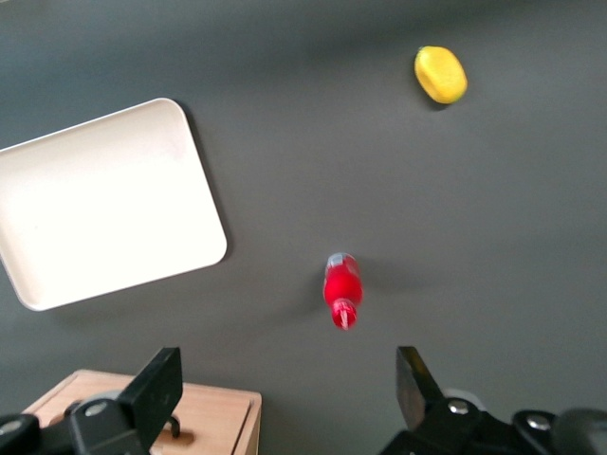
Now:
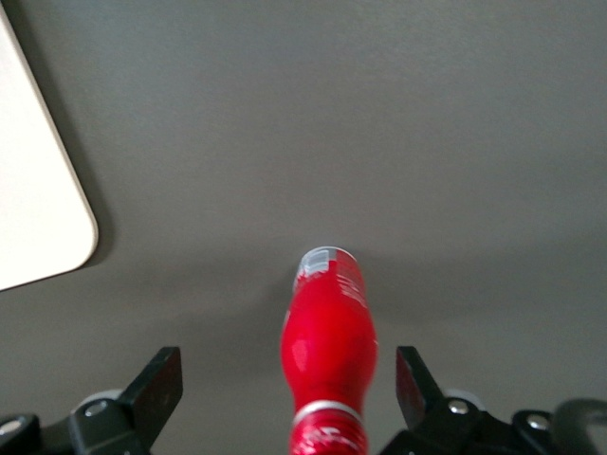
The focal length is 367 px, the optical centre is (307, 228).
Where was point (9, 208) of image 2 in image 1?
[185, 231]
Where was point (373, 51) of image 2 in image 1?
[364, 161]
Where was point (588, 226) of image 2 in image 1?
[472, 244]
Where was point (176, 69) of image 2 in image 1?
[271, 167]
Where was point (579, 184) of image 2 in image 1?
[466, 224]
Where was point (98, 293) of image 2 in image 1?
[224, 274]
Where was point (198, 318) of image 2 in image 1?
[274, 288]
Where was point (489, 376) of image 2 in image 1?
[425, 323]
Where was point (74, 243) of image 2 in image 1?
[215, 248]
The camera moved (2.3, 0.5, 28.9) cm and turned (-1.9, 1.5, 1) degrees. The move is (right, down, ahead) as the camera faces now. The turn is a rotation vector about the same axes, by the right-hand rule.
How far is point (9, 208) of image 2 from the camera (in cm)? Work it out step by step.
Match in image 1: (185, 231)
Lens distortion: small
With the camera's turn undone = (185, 231) rotated by (1.9, -1.5, -1) degrees = (174, 221)
Disparity in x = 174 - 9 = 165 px
Pixels from centre = 174 - 307 = -133 px
Depth = (focal length · move right - pixels from centre · move ahead) / disparity = (367 · 2.3 - (-133) · 28.9) / 165 = (844.1 - (-3843.7)) / 165 = 4687.8 / 165 = 28.4 cm
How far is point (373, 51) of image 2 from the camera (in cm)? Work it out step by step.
Match in image 1: (364, 161)
Lens distortion: small
With the camera's turn undone = (364, 161) rotated by (1.9, -1.5, -1) degrees = (353, 148)
Disparity in y = 148 - 51 = 97 px
Pixels from centre = 148 - 228 = -80 px
Depth = (focal length · move down - pixels from centre · move ahead) / disparity = (367 · 0.5 - (-80) · 28.9) / 97 = (183.5 - (-2312)) / 97 = 2495.5 / 97 = 25.7 cm
